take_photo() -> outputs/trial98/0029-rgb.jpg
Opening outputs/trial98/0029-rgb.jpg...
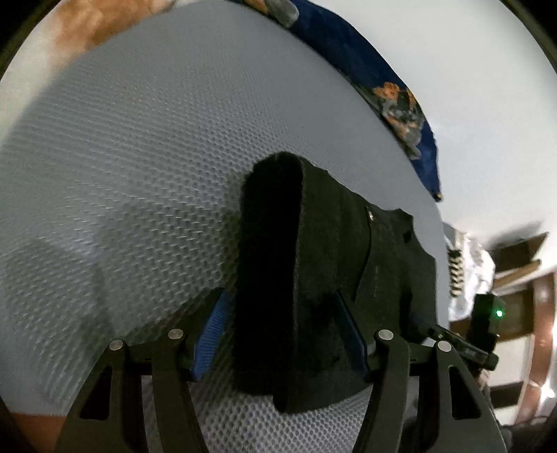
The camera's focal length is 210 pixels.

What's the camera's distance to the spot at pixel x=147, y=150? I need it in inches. The camera is 4.6 inches from the spot at pixel x=147, y=150.
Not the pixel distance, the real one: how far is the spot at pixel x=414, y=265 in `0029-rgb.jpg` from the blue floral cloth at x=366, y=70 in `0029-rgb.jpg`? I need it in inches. The distance is about 17.1 inches.
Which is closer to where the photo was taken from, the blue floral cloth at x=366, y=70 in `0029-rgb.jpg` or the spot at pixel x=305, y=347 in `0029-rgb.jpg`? Looks like the spot at pixel x=305, y=347 in `0029-rgb.jpg`.
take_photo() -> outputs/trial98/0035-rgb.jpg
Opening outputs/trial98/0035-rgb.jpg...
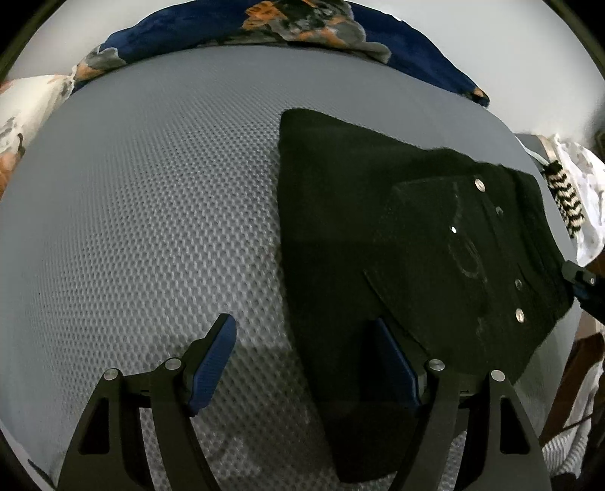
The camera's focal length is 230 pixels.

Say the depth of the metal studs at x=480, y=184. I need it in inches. I'd say 5.8 inches.
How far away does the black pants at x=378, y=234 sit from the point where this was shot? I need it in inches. The black pants at x=378, y=234 sits about 5.1 inches away.
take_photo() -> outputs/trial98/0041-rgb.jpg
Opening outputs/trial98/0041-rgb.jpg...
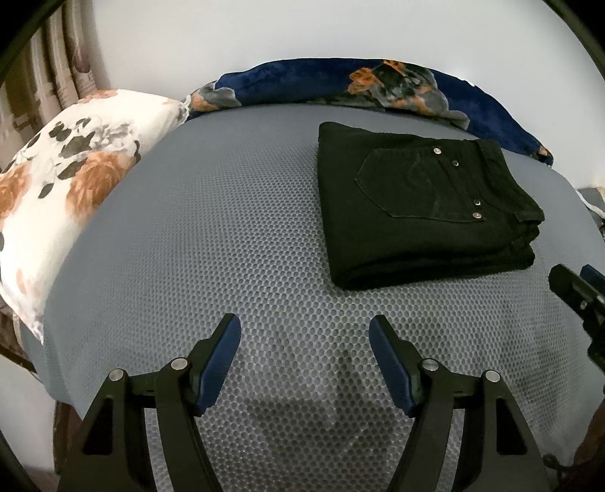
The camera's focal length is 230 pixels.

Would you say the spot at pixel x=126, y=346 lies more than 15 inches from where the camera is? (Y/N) N
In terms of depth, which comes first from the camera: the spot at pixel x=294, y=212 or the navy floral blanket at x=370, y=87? The spot at pixel x=294, y=212, it seems.
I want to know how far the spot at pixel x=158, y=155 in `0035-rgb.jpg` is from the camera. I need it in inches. The spot at pixel x=158, y=155 in `0035-rgb.jpg` sits about 6.3 inches away.
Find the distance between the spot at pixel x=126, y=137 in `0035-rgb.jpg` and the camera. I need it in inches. 6.5 inches from the camera.
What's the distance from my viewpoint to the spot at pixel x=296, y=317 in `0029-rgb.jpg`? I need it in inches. 4.0 inches from the camera.
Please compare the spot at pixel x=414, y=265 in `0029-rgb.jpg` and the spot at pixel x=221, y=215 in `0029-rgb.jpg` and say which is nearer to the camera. The spot at pixel x=221, y=215 in `0029-rgb.jpg` is the nearer one.
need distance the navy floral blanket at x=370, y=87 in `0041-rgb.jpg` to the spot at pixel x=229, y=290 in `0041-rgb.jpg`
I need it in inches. That's roughly 18.7 inches.
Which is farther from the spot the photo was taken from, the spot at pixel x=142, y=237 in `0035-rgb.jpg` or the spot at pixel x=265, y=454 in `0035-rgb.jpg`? That's the spot at pixel x=142, y=237 in `0035-rgb.jpg`.
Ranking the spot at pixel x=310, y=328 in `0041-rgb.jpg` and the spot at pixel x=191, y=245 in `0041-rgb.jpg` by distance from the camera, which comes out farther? The spot at pixel x=191, y=245 in `0041-rgb.jpg`, by depth.
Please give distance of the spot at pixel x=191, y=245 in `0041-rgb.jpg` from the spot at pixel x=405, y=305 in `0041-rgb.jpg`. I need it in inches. ~8.4 inches
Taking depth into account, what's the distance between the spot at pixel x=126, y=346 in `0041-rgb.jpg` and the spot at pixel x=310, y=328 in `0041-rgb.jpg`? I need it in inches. Roughly 6.9 inches.
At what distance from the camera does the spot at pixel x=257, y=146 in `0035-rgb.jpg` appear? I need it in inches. About 7.0 inches.
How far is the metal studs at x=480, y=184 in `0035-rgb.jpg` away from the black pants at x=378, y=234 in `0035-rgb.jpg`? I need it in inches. Straight line: 4.6 inches.
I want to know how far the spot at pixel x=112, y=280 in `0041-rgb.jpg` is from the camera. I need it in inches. Roughly 8.0 inches from the viewpoint.
